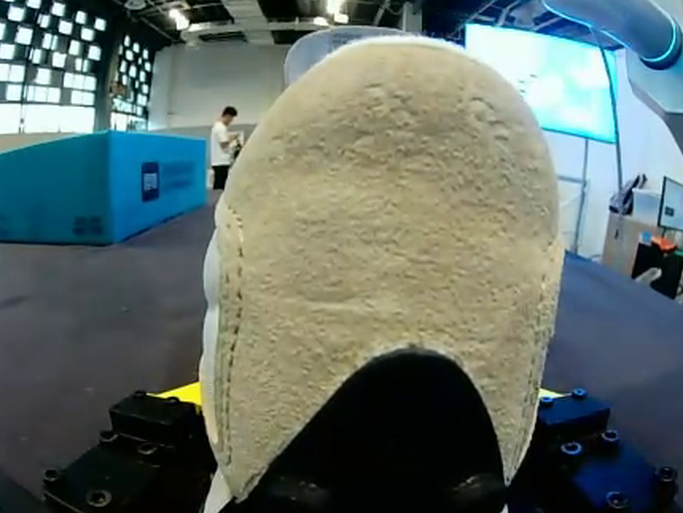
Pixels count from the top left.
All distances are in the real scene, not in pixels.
Judging from the image, how far is point (234, 344) from point (222, 39)?
=> 7.41 metres.
Judging from the image, how far is point (110, 338) from point (160, 113)?
=> 7.19 metres.
Judging from the image, how far is point (548, 53) from point (113, 29)?
=> 7.02 metres.
Can you tell how far point (160, 113) is from the camera?
=> 5.68 metres.
Check whether point (222, 39) lies at a greater depth than point (554, 97).
=> Yes.
